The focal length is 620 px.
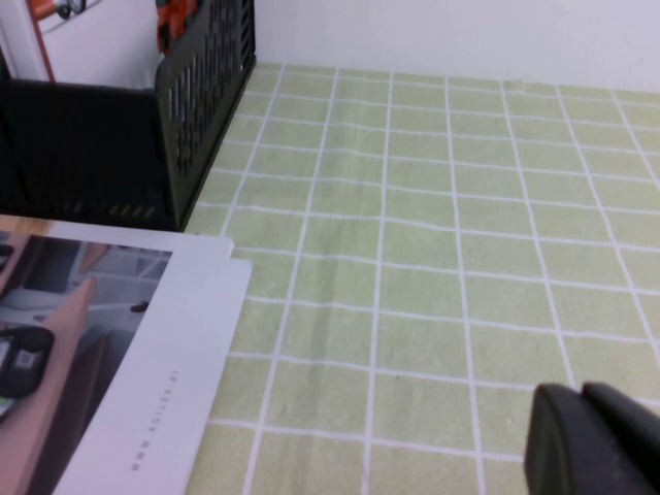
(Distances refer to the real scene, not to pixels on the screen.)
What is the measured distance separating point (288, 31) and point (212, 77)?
15.0 cm

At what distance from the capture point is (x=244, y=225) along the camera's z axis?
1.241 ft

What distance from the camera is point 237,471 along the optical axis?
0.260 meters

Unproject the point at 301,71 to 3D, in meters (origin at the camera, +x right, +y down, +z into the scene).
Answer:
(-0.017, -0.157, 0.533)

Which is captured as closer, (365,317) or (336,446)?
(336,446)

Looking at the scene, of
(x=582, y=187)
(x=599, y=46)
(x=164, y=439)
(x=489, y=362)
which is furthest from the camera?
(x=599, y=46)

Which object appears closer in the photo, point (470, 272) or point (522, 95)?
point (470, 272)

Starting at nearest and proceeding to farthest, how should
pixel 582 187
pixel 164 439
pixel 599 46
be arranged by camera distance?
pixel 164 439, pixel 582 187, pixel 599 46

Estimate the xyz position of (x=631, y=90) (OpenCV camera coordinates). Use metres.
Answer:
(0.266, -0.141, 0.538)

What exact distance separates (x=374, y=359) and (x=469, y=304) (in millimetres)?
68

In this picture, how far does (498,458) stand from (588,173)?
0.249m

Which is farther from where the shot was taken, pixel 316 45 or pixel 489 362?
pixel 316 45

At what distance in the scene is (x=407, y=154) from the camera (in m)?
0.448

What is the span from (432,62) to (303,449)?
1.245ft

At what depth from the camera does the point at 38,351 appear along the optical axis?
0.953 ft

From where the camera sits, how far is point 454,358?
31.1cm

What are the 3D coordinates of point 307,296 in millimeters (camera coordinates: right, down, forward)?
(-7, 23, 337)

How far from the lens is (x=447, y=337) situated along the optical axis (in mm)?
321

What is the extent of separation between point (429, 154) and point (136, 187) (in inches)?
8.32

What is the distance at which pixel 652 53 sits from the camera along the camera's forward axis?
51.5 centimetres

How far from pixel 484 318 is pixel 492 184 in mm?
127

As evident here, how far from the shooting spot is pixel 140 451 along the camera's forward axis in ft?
0.843

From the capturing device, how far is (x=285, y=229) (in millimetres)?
378
